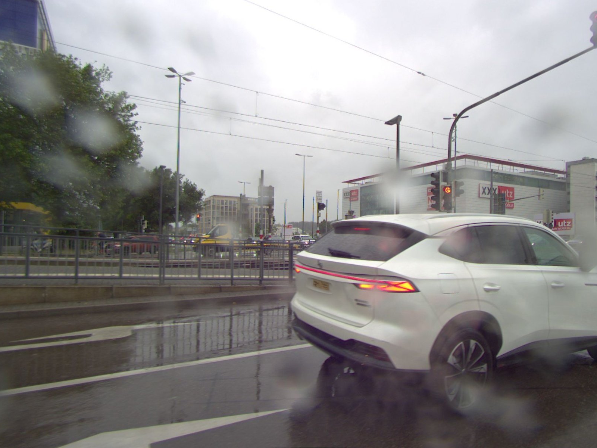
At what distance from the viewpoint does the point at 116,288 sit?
6.91m

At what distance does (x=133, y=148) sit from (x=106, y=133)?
2317mm

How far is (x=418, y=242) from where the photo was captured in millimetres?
2977

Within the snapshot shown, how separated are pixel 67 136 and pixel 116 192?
556 centimetres

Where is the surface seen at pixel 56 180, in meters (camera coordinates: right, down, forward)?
(-19.36, -3.33, 30.51)

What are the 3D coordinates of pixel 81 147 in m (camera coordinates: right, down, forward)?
(-18.29, -6.18, 32.07)

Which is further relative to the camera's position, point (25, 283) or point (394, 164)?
point (394, 164)

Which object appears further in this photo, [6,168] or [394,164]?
[6,168]

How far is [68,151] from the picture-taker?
30.3 meters

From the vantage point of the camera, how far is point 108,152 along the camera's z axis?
3245 centimetres

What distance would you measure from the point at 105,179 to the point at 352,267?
122 feet

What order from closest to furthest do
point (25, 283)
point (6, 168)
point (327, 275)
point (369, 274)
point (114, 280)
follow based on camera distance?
point (369, 274)
point (327, 275)
point (25, 283)
point (114, 280)
point (6, 168)

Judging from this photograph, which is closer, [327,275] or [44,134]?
[327,275]

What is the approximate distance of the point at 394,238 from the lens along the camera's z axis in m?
2.96

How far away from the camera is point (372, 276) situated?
9.12ft

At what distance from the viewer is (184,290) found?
7.43 m

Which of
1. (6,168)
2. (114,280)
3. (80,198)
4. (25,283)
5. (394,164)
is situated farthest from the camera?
(80,198)

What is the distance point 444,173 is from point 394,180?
3.50m

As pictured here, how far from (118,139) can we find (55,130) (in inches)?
217

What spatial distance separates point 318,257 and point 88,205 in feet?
116

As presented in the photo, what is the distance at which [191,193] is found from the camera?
53748 mm

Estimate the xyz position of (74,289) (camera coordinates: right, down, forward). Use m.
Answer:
(-3.89, 1.10, 6.59)

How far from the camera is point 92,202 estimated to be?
32.3 meters
